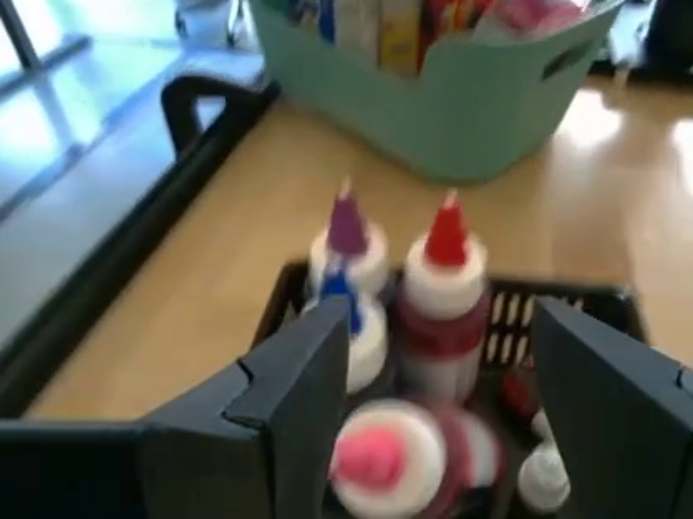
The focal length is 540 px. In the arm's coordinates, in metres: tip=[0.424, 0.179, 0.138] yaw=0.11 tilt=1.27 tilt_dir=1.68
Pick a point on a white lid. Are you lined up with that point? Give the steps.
White lid: pixel (393, 413)
Where the gripper would land, going straight down: (430, 454)
Offset right in the picture: about -0.010 m
Offset up in the picture: about 0.010 m
Picture right, in the arm's axes = (cos(yaw), sin(yaw)) = (cos(0.11), sin(0.11)) = (0.994, 0.110)
Picture up, in the arm's axes = (-sin(yaw), cos(yaw)) = (-0.110, 0.994)
Move = offset right * picture right + offset up * picture up = -0.010 * (0.994, 0.110) + 0.010 * (-0.110, 0.994) = (-0.011, 0.009) m
Target = tip + move = (0.424, 0.179) + (-0.011, 0.009) = (0.413, 0.188) m
Length of the move = sqrt((-0.011)^2 + 0.009^2) = 0.014 m
Lined up (within 0.02 m)? 0.014 < 0.02, so yes
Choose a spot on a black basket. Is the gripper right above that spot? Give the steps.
Black basket: pixel (607, 302)
Where the gripper would land, going straight down: (430, 454)
Offset right in the picture: about 0.083 m
Offset up in the picture: about 0.089 m
Picture right, in the arm's axes = (cos(yaw), sin(yaw)) = (cos(0.11), sin(0.11)) = (0.994, 0.110)
Picture up, in the arm's axes = (-sin(yaw), cos(yaw)) = (-0.110, 0.994)
Move = offset right * picture right + offset up * picture up = 0.083 * (0.994, 0.110) + 0.089 * (-0.110, 0.994) = (0.073, 0.098) m
Target = tip + move = (0.424, 0.179) + (0.073, 0.098) = (0.497, 0.277) m
Length of the move = sqrt(0.073^2 + 0.098^2) = 0.122 m
Lined up (within 0.02 m)? 0.122 >= 0.02, so no
